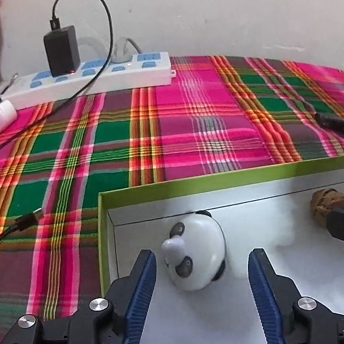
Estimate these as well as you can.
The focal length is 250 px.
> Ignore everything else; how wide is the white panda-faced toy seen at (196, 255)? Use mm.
37 millimetres.
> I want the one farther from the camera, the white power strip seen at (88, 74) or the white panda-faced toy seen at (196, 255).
The white power strip.
